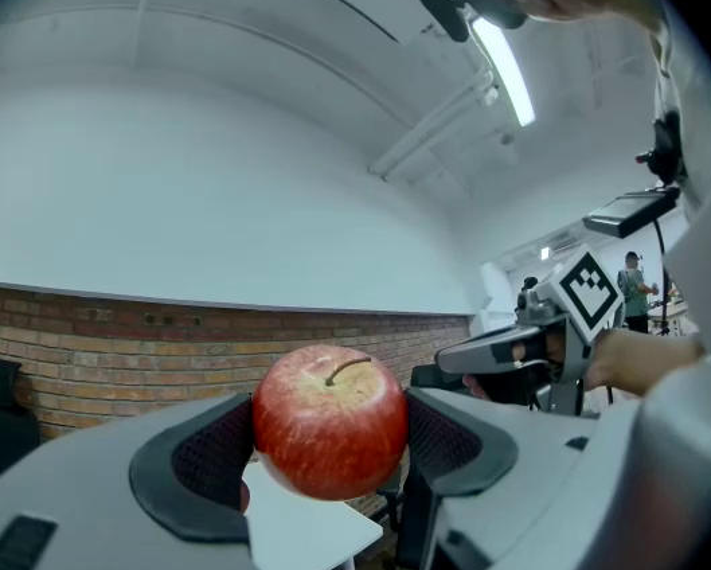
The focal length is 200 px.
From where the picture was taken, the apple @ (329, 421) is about 59 mm away.
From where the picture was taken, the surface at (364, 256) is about 1319 mm away.
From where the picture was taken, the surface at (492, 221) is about 2731 mm away.
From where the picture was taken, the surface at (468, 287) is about 2780 mm away.
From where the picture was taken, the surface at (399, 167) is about 1892 mm away.
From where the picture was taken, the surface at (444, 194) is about 2880 mm away.
